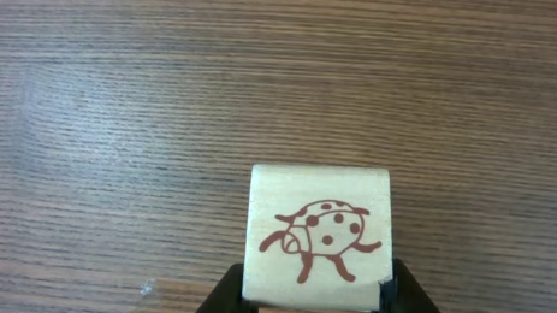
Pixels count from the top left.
Of pixel (190, 167) and the pale wooden cube at (320, 229), the one farther from the camera is pixel (190, 167).
Pixel (77, 127) sits 180 millimetres from the camera.
Comparing pixel (304, 206) and pixel (52, 69), the smaller distance from the camera belongs to pixel (304, 206).
From the lens, pixel (320, 241) is about 83 millimetres away.
